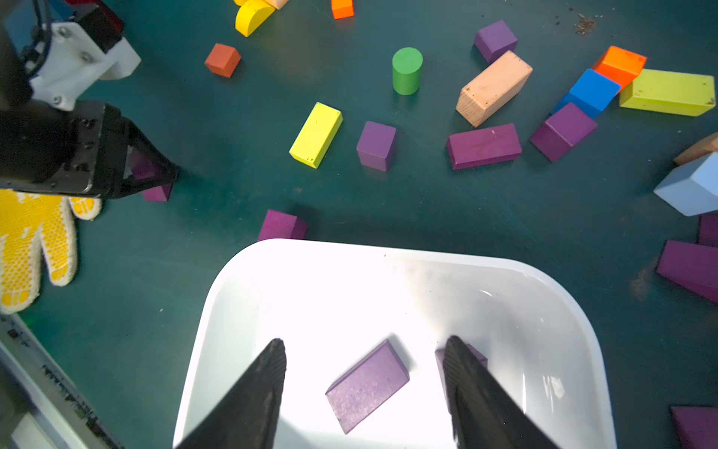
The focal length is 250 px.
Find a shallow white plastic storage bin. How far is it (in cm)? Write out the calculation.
Location: (388, 250)
Opposite edges: (194, 344), (599, 344)
Apparent size = 599 - 194 = 405 px
Real size ≈ 24.8 cm
Depth = focal length * real size / apparent size = 250 * 24.8 / 405 = 15.3 cm
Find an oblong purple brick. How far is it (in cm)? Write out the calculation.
Location: (367, 385)
Opposite edges: (334, 413), (399, 358)
Apparent size = sqrt((399 - 334)^2 + (413 - 358)^2) = 85 px
Real size ≈ 6.4 cm
Depth = focal length * real size / apparent size = 250 * 6.4 / 85 = 18.8 cm
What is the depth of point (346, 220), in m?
0.246
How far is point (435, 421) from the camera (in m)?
0.194
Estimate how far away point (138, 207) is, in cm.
28.0
